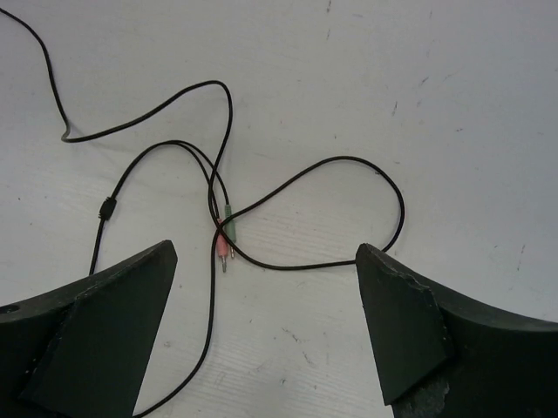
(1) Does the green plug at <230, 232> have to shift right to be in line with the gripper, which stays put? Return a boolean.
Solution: true
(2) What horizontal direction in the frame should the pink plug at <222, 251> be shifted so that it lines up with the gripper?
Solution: right
